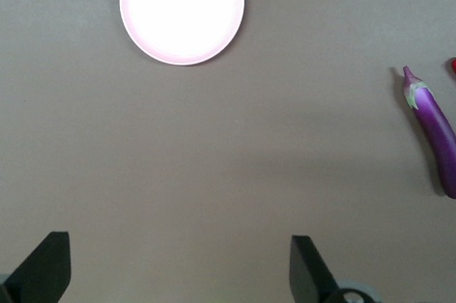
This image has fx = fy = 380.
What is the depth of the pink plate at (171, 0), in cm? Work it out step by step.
Real size ≈ 19.7 cm
Edges: (120, 0), (243, 0)
Size in pixels = 243 - 120 = 123 px
Distance from the camera = focal length * real size / size in pixels = 380 * 19.7 / 123 = 60.9 cm
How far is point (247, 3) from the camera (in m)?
0.616
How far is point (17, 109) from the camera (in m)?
0.654
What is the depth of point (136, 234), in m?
0.692
